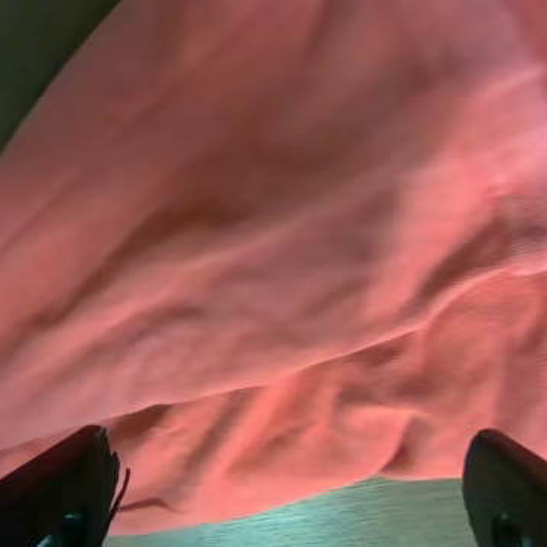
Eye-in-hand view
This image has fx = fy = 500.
how much further forward from the fingertips to the fabric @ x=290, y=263
Round it.
8 cm
